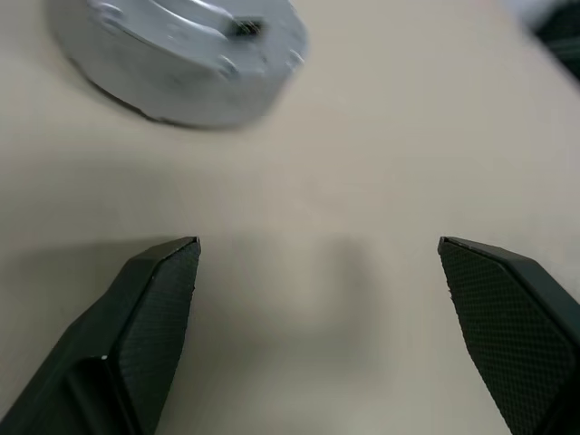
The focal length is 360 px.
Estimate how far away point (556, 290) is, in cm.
6.7
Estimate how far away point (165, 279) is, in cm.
7.4
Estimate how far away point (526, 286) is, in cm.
6.7
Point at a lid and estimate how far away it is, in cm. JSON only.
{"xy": [177, 51], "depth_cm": 9.6}
